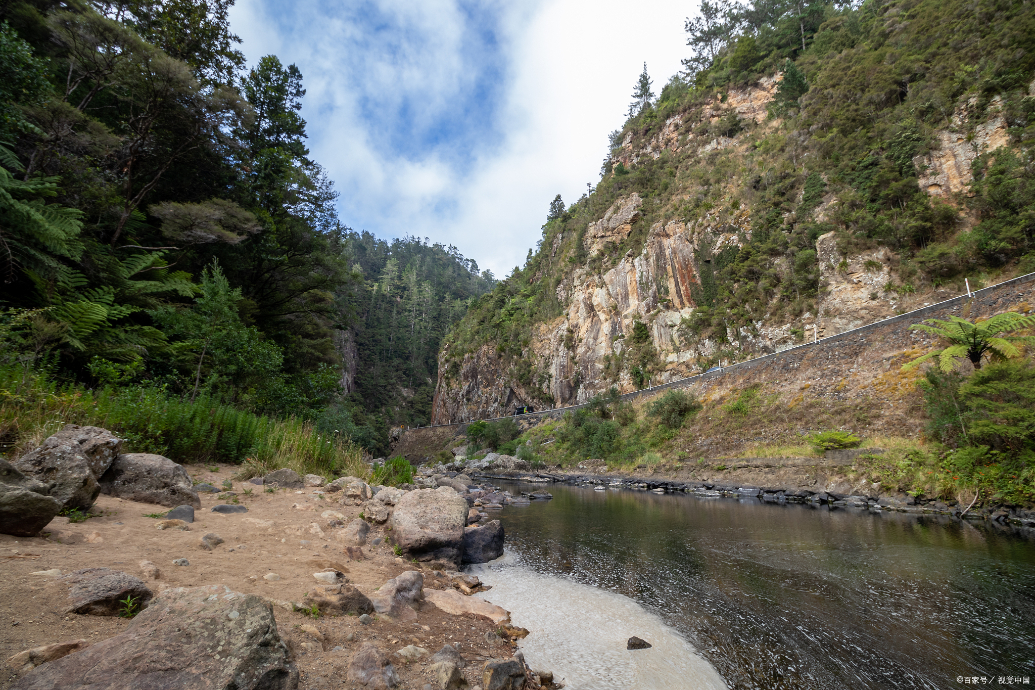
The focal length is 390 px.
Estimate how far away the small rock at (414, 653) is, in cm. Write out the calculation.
Edge pixels: (399, 649), (426, 656)
Actual size ≈ 19.6 cm
Size in pixels = sqrt((426 - 399)^2 + (656 - 649)^2) = 28 px
Distance from the camera = focal length * actual size / size in pixels = 390 * 19.6 / 28 = 273.0 cm
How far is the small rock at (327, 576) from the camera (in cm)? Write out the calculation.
Edge pixels: (314, 576), (344, 575)
Actual size ≈ 26.6 cm
Size in pixels = sqrt((344 - 314)^2 + (576 - 575)^2) = 30 px
Distance from the camera = focal length * actual size / size in pixels = 390 * 26.6 / 30 = 345.8 cm
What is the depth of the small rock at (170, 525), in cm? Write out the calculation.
Edge pixels: (155, 524), (188, 525)
Actual size ≈ 30.3 cm
Size in pixels = sqrt((188 - 155)^2 + (525 - 524)^2) = 33 px
Distance from the camera = focal length * actual size / size in pixels = 390 * 30.3 / 33 = 358.1 cm
